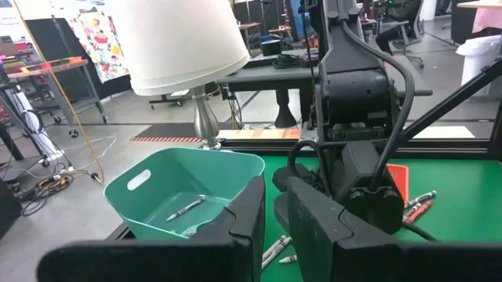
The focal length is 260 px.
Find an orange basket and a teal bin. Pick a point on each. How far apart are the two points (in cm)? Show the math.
Orange basket: at (398, 171), depth ≈ 48.8 cm
Teal bin: at (183, 175), depth ≈ 59.1 cm
Offset in the image plane ≈ 44.2 cm
Depth offset = 59.1 − 48.8 = 10.3 cm
Total distance = √(offset in the image plane² + depth offset²) = √(44.2² + 10.3²) = 45.4 cm
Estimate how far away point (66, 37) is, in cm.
426.9
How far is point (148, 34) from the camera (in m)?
0.43
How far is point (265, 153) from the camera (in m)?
0.72
